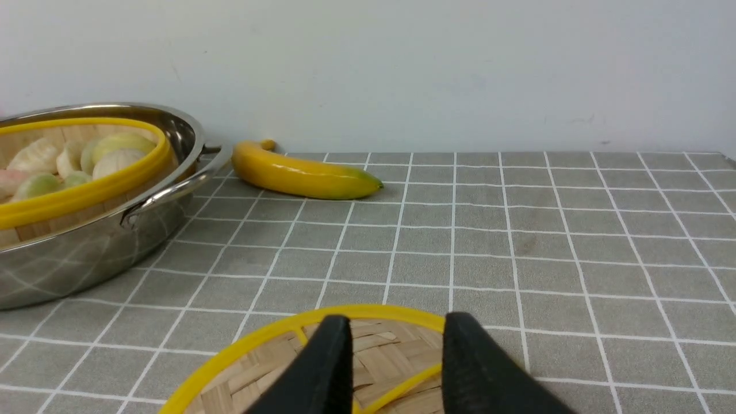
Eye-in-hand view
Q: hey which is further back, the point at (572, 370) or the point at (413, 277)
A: The point at (413, 277).
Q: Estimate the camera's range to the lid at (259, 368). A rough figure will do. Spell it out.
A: Thirty-one centimetres.
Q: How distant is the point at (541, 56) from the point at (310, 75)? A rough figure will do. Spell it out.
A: Twenty-three centimetres.
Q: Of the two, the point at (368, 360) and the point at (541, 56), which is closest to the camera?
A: The point at (368, 360).
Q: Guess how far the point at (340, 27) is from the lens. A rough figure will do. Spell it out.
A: Fifty-one centimetres.
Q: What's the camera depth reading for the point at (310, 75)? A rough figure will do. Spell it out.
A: Fifty-four centimetres.
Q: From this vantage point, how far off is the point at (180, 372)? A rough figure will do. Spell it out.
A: Thirty-two centimetres.
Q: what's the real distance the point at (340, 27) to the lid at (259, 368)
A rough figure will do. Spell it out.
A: Thirty-four centimetres.
